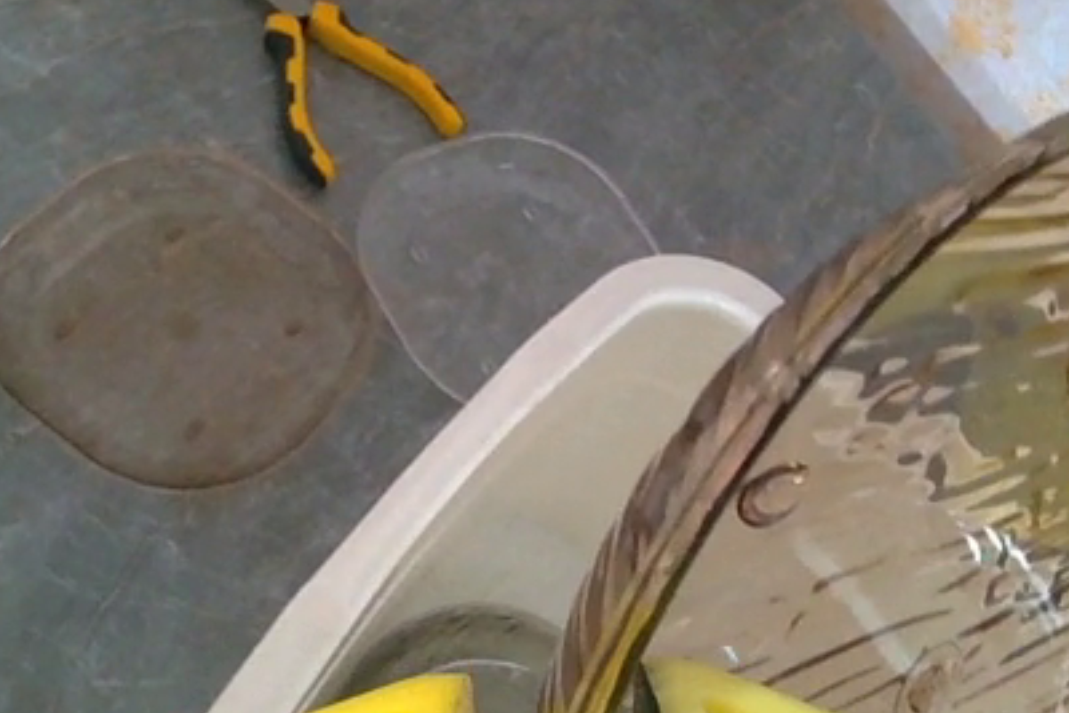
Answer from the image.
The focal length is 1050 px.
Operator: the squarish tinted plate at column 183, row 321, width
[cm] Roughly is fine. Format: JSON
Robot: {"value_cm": 15}
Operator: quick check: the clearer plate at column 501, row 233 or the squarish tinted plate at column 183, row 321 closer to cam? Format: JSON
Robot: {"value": "squarish tinted plate"}
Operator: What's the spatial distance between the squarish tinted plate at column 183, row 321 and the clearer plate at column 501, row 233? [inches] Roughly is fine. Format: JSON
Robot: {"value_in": 6}
